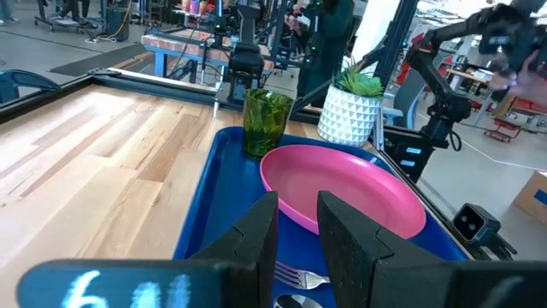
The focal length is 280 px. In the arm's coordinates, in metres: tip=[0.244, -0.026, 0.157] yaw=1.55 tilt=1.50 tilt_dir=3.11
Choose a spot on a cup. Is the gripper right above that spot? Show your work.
Cup: pixel (267, 121)
Going straight down, the gripper lands: below the picture
Offset right in the picture ≈ -0.010 m
Offset up in the picture ≈ 0.378 m
Picture right, in the arm's axes = (cos(yaw), sin(yaw)) = (cos(1.55), sin(1.55)) = (0.021, 1.000)
Picture up, in the arm's axes = (-sin(yaw), cos(yaw)) = (-1.000, 0.021)
Move = offset right * picture right + offset up * picture up = -0.010 * (0.021, 1.000) + 0.378 * (-1.000, 0.021) = (-0.378, -0.002) m
Goal = tip + move = (0.244, -0.026) + (-0.378, -0.002) = (-0.134, -0.028) m
Distance to move = sqrt((-0.378)^2 + (-0.002)^2) = 0.378 m
Lined up (within 0.02 m)? 0.378 >= 0.02, so no
